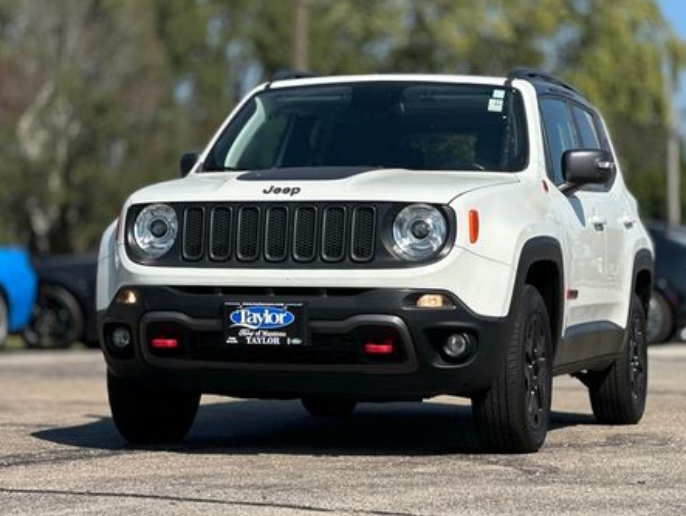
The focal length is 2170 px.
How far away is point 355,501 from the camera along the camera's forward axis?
8290mm

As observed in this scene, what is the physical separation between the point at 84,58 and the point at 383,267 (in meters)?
50.1

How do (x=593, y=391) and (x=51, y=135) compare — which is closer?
(x=593, y=391)

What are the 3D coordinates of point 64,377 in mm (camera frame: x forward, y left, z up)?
(17323, 2223, -951)

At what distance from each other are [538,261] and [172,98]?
59.9m

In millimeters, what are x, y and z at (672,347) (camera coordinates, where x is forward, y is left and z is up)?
(24506, -3735, -1017)

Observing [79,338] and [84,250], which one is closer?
[79,338]

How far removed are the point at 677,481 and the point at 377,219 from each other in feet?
6.07

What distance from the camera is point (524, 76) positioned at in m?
11.4

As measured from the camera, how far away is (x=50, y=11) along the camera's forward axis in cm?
5860

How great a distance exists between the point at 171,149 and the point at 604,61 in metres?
15.7

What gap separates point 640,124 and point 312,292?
6683 cm

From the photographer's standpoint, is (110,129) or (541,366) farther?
(110,129)

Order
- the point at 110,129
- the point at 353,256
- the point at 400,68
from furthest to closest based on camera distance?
the point at 400,68
the point at 110,129
the point at 353,256

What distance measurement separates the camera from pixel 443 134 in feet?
35.6

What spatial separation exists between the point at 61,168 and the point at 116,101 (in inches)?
100

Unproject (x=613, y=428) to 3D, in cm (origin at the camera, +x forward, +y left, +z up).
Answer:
(1187, -149, -93)

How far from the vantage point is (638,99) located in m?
69.2

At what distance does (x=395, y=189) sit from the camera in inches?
387

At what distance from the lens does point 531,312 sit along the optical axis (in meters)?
10.1

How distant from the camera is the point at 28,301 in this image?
22717 mm

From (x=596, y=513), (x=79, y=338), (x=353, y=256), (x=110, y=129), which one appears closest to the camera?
(x=596, y=513)

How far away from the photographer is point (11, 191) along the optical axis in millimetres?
57455
